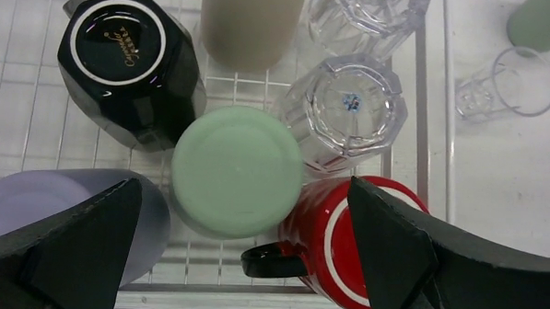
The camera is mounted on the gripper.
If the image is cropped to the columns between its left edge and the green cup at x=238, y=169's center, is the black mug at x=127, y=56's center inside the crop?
Yes.

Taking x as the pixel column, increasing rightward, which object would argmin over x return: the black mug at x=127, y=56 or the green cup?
The black mug.

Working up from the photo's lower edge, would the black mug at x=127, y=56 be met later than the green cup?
Yes.

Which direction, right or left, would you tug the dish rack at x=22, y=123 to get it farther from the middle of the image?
Left.

